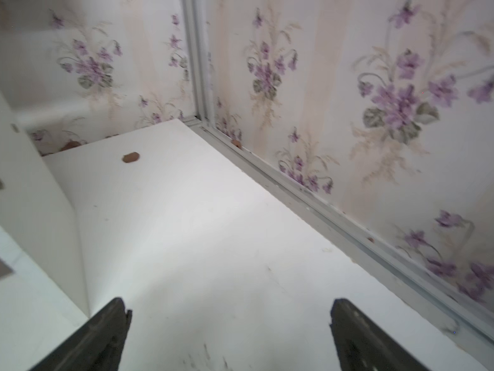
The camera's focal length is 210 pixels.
how far do I still have to push forward to be even with the small brown crumb at 132,157
I need it in centimetres.
Answer:
approx. 30.3 centimeters
Is the small brown crumb at 132,157 to your left, gripper-wise? (Y/N)
Answer:
Y
